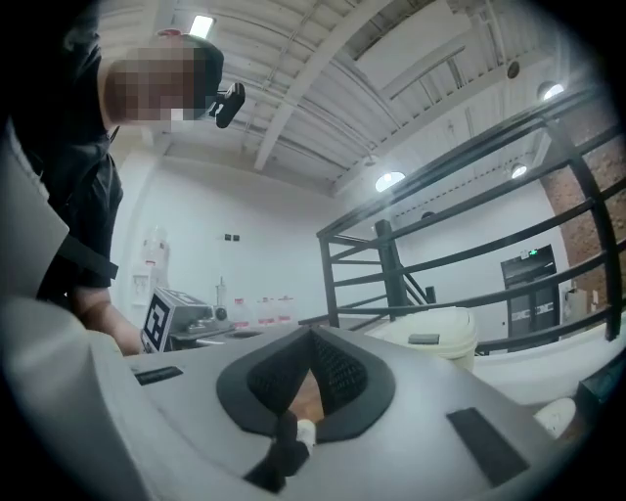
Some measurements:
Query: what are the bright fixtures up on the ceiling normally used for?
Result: they're used to light up the room.
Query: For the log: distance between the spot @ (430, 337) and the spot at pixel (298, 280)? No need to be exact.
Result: My estimate is 227 cm.
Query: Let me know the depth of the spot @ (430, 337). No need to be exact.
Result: Maybe 24 cm.
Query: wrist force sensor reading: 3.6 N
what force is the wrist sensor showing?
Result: the wrist sensor is showing 3.6 N.
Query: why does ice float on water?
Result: ice floats because it's less dense than liquid water.
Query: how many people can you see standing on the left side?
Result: just one
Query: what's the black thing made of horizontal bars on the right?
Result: a metal railing
